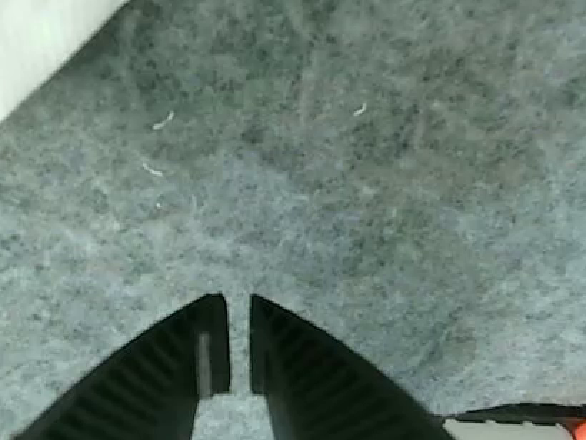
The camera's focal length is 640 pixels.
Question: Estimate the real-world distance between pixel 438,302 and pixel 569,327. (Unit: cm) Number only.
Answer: 4.9

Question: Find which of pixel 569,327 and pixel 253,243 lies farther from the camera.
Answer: pixel 569,327

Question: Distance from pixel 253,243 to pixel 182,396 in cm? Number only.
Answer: 5.5

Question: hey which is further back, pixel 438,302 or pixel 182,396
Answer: pixel 438,302

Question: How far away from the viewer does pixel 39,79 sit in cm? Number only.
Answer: 10.5

